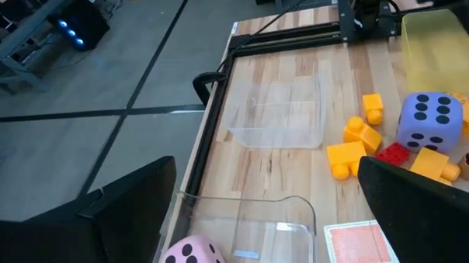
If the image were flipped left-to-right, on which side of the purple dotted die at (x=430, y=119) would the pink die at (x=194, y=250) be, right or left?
right
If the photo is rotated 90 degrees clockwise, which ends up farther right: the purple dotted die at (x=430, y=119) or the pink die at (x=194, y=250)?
the purple dotted die
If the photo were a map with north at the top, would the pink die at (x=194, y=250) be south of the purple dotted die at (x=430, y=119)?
yes
